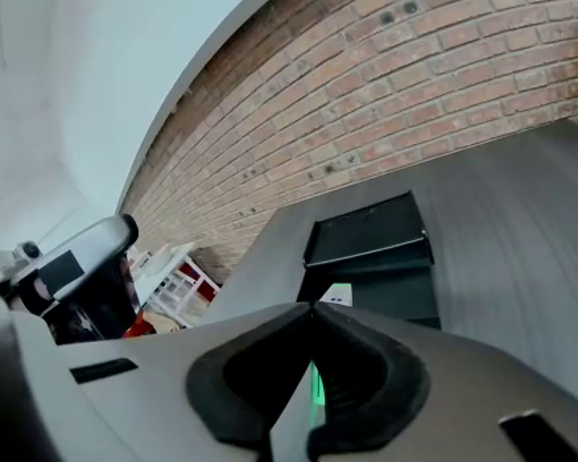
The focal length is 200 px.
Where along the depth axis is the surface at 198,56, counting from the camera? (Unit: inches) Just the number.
19
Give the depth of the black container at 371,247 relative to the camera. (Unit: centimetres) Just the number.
33
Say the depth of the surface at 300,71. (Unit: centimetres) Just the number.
49
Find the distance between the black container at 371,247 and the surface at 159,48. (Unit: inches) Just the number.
36
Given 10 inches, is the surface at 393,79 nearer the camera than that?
no
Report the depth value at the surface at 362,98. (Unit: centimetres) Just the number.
47
